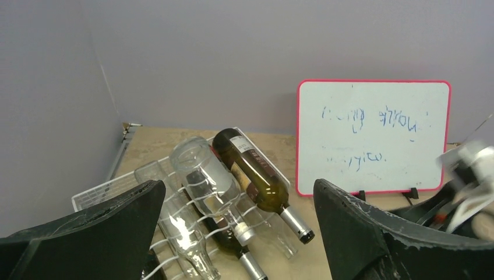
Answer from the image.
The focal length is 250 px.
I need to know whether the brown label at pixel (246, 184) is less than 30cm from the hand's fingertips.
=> no
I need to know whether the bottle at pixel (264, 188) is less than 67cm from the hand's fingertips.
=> yes
